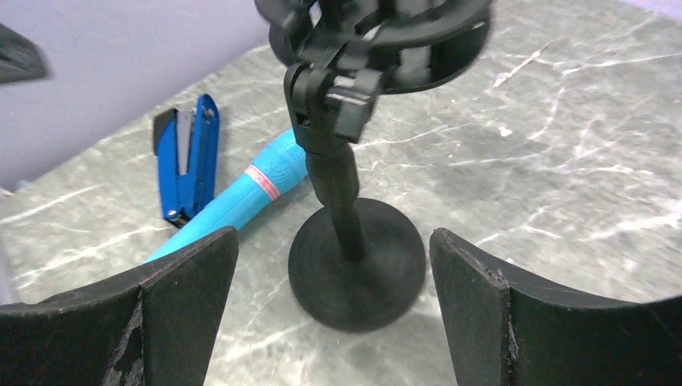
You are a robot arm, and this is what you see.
Q1. depth of the surface at x=282, y=367
A1. Approximately 0.249 m

Q2. Report the depth value at the surface at x=324, y=44.
A2. Approximately 0.140 m

Q3. What is the direct line distance between the surface at x=324, y=44 and the surface at x=228, y=94?
A3. Approximately 0.317 m

Q4. Distance to the surface at x=482, y=158 exceeds distance to the surface at x=263, y=320 by how much?
A4. Approximately 0.058 m

Q5. I need the actual distance from the surface at x=282, y=367 to the surface at x=540, y=313, not the on-screen one.
A5. Approximately 0.227 m

Q6. How far back from the lens is the surface at x=540, y=313?
A6. Approximately 0.065 m

Q7. For the surface at x=228, y=94 and the surface at x=396, y=326, which is farther from the camera?
A7. The surface at x=228, y=94

